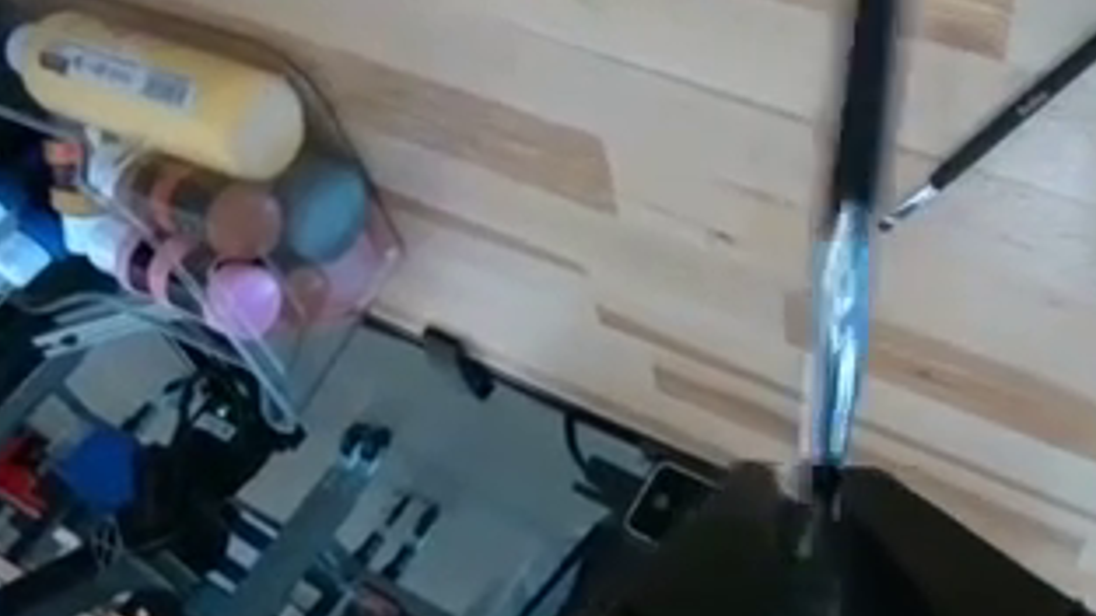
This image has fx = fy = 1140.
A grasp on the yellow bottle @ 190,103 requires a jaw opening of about 4.6 cm.
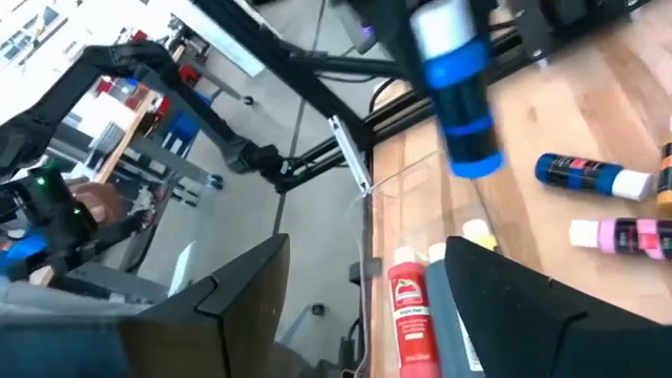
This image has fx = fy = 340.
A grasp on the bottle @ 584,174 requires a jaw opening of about 3.1 cm.
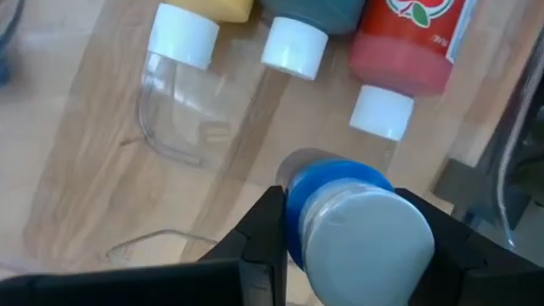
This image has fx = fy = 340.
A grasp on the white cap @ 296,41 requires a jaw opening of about 2.6 cm.
